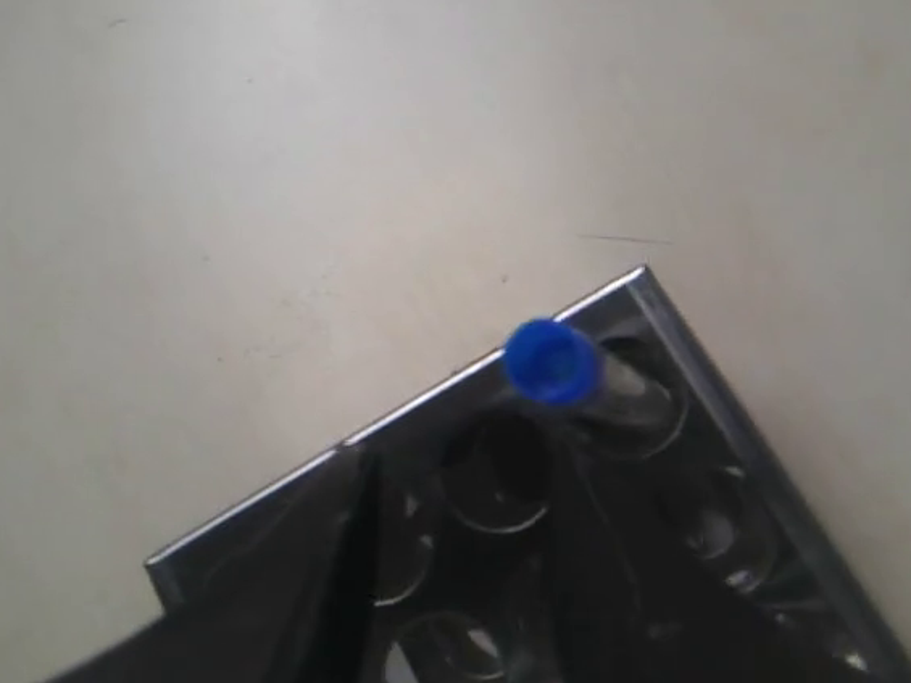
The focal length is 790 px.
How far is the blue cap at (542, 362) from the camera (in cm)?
10.7
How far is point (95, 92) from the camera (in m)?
0.275
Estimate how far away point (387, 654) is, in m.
0.140
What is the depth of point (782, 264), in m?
0.224
